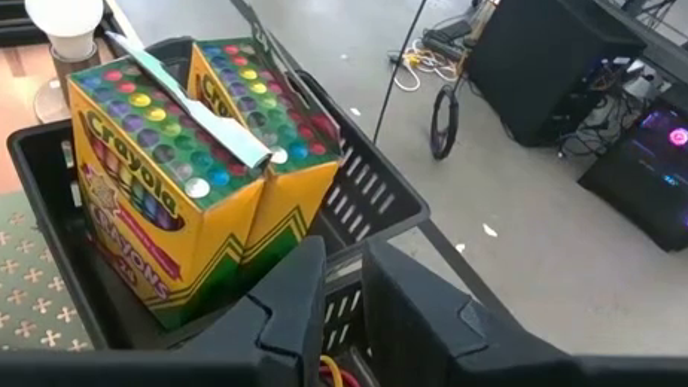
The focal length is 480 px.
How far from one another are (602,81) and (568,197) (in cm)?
50.2

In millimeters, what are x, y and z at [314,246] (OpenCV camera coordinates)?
(-6, 11, 99)

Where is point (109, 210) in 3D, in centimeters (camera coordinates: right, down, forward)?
(-9.4, 0.7, 18.6)

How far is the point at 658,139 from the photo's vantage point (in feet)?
6.444

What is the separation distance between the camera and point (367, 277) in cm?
10.2

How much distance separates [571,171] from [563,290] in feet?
2.364

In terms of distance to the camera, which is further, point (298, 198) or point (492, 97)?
point (492, 97)

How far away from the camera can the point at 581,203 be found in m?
2.100

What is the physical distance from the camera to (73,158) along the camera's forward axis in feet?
0.661

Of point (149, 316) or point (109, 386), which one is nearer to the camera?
point (109, 386)

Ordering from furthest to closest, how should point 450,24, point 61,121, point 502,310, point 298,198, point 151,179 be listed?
point 450,24 → point 502,310 → point 61,121 → point 298,198 → point 151,179

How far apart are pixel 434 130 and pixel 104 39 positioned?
1.700 metres

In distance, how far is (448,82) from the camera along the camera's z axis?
241.1 cm

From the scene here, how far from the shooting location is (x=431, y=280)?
83 millimetres

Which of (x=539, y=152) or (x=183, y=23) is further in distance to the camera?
(x=539, y=152)

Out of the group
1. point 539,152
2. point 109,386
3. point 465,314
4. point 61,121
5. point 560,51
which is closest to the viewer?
point 109,386

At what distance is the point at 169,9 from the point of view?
203.9 cm

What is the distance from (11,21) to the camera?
498 millimetres

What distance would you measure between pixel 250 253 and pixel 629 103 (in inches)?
95.05

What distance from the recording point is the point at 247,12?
2.126 metres

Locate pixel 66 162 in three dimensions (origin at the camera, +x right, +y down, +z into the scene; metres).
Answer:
(-0.122, -0.013, 0.202)

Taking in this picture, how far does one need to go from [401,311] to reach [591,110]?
8.053ft

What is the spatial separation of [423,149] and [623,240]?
87.4cm
